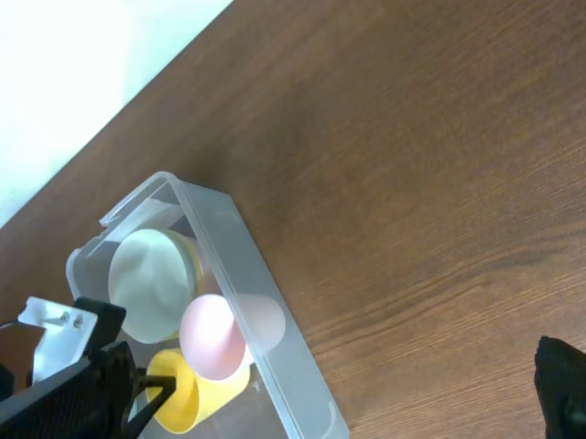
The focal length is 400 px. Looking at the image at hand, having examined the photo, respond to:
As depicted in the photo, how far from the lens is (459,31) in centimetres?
35.0

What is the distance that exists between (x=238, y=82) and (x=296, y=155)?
0.126 m

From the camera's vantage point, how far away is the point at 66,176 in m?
0.647

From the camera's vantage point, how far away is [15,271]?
2.313 ft

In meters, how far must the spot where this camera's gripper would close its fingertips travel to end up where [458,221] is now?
0.285

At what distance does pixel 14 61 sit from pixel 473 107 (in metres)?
0.493

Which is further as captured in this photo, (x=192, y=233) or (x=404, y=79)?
(x=192, y=233)

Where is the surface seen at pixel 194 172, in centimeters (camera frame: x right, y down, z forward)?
(-12.2, -5.9, 50.7)

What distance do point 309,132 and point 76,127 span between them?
36.8 cm

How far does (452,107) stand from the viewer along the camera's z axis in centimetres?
34.9

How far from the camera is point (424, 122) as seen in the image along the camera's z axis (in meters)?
0.362

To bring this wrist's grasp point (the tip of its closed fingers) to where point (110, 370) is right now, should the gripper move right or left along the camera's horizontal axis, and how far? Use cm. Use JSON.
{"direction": "left", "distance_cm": 4.7}

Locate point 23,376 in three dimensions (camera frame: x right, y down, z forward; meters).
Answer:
(-0.432, 0.253, 0.672)

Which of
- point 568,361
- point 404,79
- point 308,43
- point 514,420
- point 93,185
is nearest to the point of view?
point 568,361

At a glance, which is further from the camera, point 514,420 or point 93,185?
point 93,185

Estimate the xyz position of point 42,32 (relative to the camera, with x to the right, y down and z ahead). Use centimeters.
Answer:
(-26.8, -20.1, 44.5)

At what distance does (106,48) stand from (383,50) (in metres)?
0.331

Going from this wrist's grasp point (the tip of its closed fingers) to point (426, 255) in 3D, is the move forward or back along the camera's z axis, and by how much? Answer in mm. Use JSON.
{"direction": "forward", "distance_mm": 260}

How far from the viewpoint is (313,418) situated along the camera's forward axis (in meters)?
0.341

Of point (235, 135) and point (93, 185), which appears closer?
point (235, 135)

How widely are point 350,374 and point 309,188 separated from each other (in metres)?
0.193

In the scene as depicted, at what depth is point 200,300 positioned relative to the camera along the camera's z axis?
1.192ft

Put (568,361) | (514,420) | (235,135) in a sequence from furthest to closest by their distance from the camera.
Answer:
(235,135) → (514,420) → (568,361)

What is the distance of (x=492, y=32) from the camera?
1.099ft

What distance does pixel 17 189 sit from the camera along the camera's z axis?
0.665 metres

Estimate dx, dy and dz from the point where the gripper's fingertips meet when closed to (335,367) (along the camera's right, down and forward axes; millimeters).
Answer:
(35, 114, 300)

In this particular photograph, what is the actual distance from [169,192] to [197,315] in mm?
132
